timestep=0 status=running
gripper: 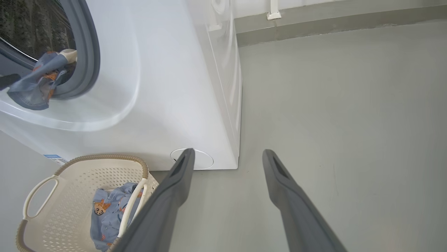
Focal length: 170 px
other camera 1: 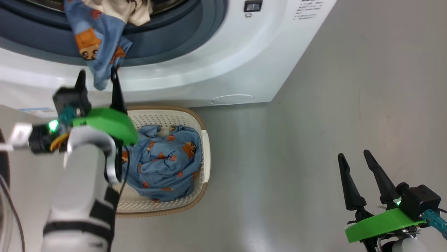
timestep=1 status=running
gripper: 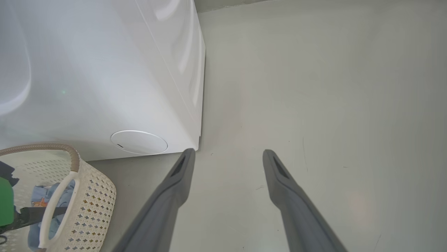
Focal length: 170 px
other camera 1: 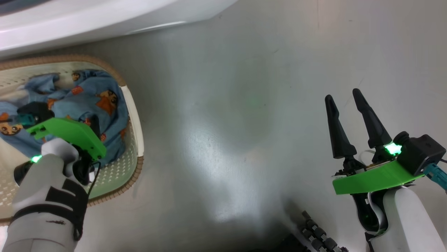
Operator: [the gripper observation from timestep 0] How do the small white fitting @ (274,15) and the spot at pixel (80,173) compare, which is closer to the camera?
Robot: spot at pixel (80,173)
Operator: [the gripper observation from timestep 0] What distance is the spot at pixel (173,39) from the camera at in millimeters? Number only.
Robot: 194
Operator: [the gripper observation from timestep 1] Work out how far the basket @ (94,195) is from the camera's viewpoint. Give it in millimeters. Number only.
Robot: 305
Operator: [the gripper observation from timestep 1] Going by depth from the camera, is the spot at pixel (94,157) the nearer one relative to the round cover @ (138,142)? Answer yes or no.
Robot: No.
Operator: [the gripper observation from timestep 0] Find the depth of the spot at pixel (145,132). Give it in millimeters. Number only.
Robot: 339
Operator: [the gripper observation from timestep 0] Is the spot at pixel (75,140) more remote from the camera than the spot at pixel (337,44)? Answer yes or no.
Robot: No.
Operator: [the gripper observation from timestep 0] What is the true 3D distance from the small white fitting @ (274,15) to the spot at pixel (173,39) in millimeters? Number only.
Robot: 855
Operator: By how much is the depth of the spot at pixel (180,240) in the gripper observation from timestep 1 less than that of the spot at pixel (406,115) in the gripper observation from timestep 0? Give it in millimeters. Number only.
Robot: 136
